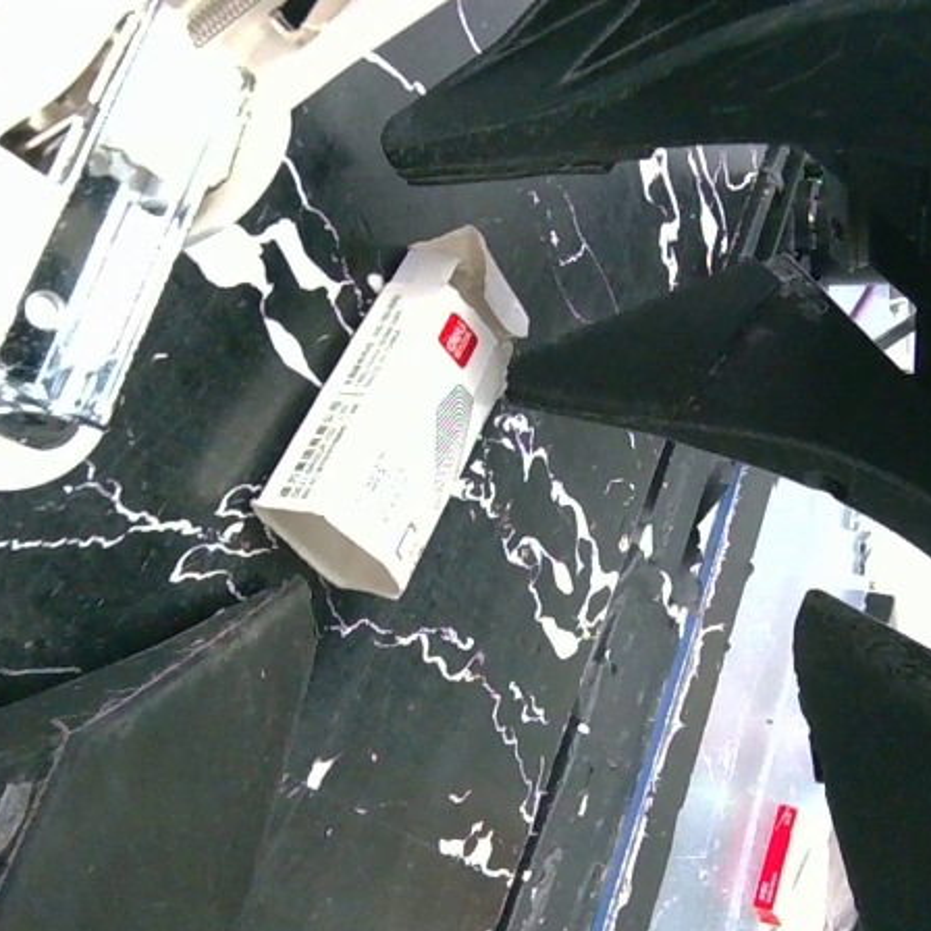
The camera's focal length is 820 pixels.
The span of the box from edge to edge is 1 in.
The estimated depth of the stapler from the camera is 4 in.
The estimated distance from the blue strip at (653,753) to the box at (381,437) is 9 in.
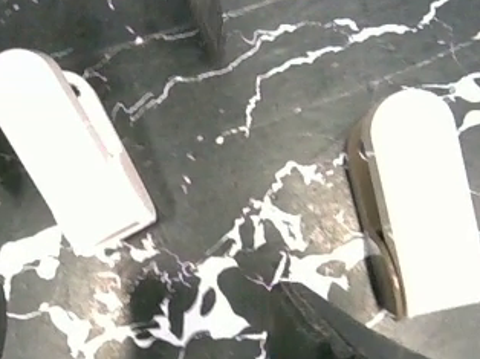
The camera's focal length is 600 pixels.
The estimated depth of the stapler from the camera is 6 in.
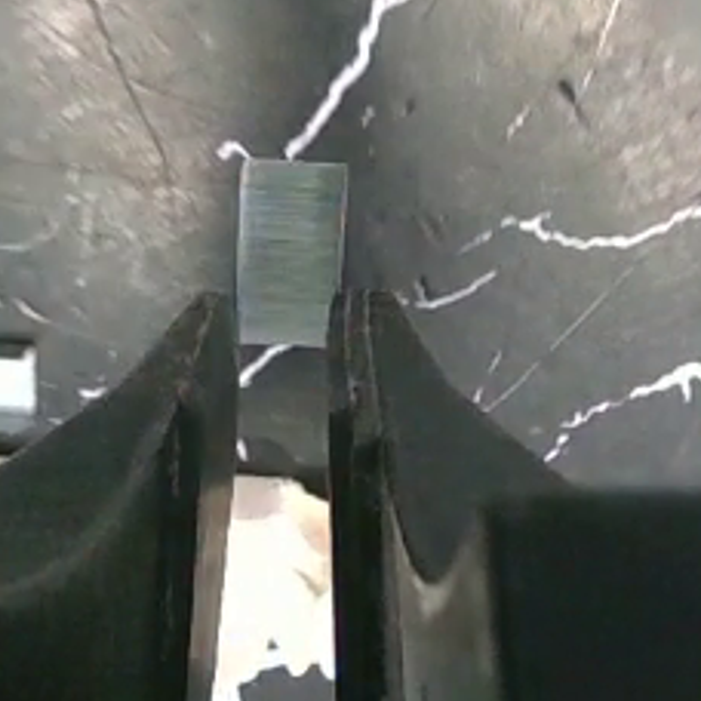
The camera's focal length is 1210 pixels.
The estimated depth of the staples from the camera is 6 in.
